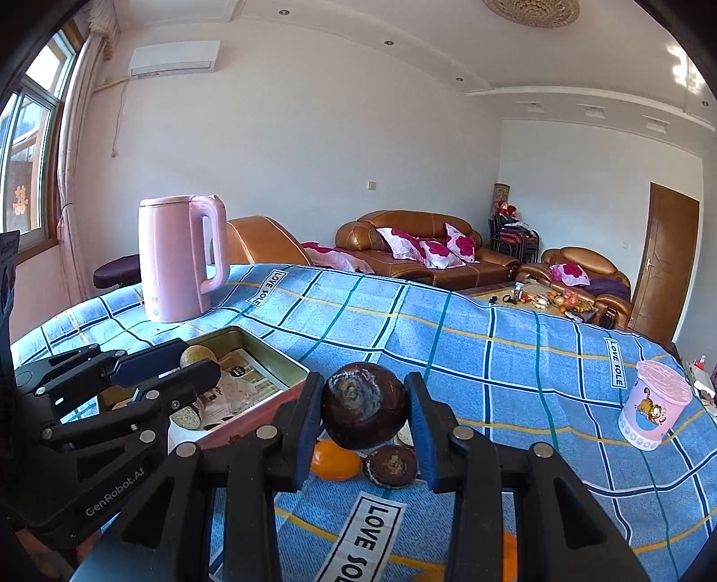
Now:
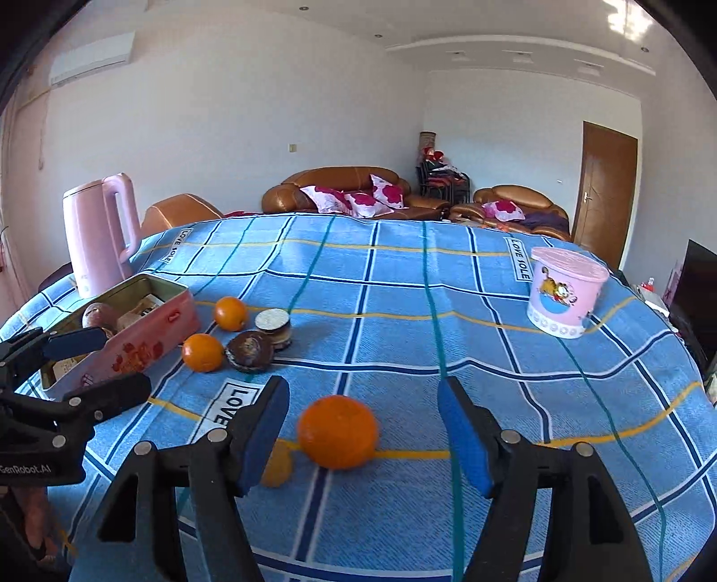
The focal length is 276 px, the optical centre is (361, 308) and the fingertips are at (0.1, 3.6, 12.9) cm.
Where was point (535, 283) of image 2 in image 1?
[633, 397]
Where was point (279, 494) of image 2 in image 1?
out of view
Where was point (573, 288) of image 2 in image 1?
[665, 410]
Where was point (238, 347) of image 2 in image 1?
[382, 464]
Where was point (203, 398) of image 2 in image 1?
[337, 514]
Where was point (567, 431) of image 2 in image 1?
[639, 542]
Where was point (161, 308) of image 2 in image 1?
[278, 396]
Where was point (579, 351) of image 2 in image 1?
[655, 464]
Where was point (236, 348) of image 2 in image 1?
[379, 465]
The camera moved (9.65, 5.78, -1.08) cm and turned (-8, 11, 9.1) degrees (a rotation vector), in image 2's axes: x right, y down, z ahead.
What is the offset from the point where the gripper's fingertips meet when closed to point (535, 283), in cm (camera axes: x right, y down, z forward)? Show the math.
In image 1: (633, 397)
Lens distortion: too large to triangulate
Estimated depth ~ 27.6 cm
Right of the camera ~ 20.3 cm
Down from the camera ~ -2.9 cm
From the fingertips = (right, down, depth) - fingertips = (20.3, -2.9, 27.6) - (0.1, 3.6, 12.9) = (20.2, -6.5, 14.7) cm
Between the fingers? no
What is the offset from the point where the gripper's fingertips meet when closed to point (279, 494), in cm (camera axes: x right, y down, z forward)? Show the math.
In image 1: out of view, so can't triangulate
Estimated depth ~ 12.5 cm
Right of the camera ~ -4.6 cm
Down from the camera ~ 10.6 cm
From the fingertips = (right, down, depth) - fingertips = (-4.6, 10.6, 12.5) - (0.1, 3.6, 12.9) = (-4.7, 7.0, -0.4) cm
Between the fingers? no
